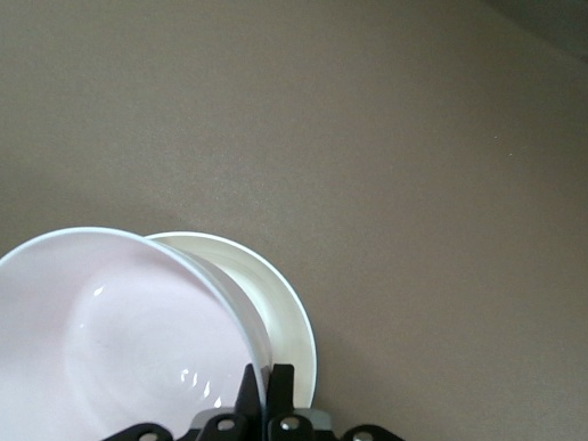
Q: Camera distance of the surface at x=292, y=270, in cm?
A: ~24.9 centimeters.
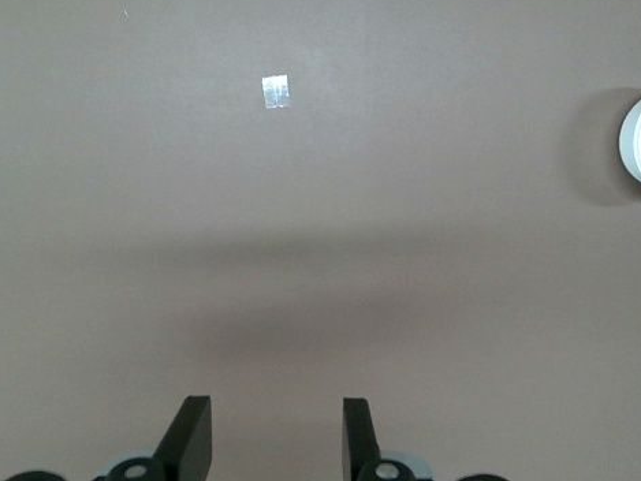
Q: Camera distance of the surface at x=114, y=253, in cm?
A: ~53.8 centimeters.
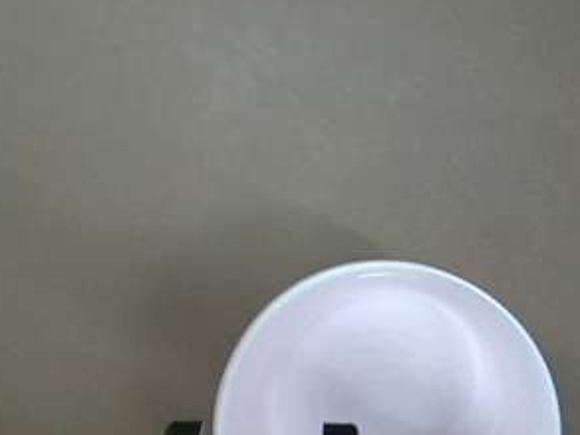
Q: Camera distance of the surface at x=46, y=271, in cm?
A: ~32.9 centimeters.
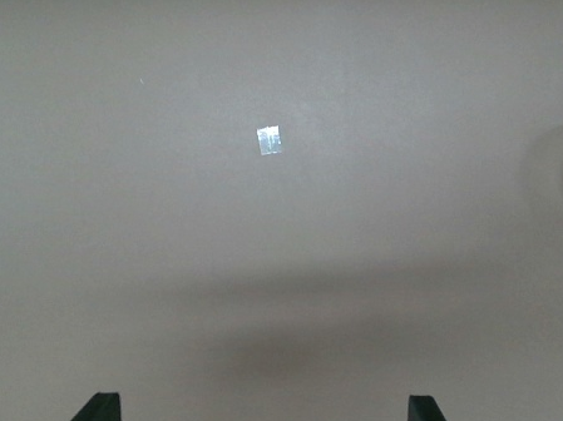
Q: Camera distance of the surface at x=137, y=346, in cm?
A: ~58.0 centimeters.
